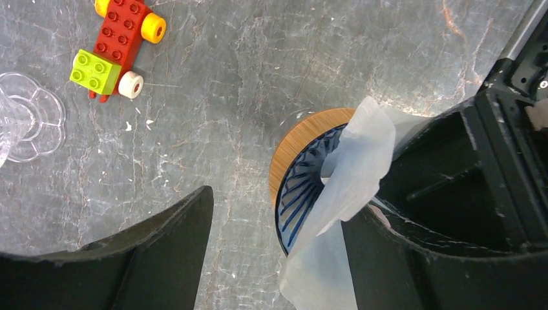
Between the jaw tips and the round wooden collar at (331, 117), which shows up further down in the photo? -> the jaw tips
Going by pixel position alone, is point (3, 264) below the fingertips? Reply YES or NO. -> YES
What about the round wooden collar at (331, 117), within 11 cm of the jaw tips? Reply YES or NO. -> YES
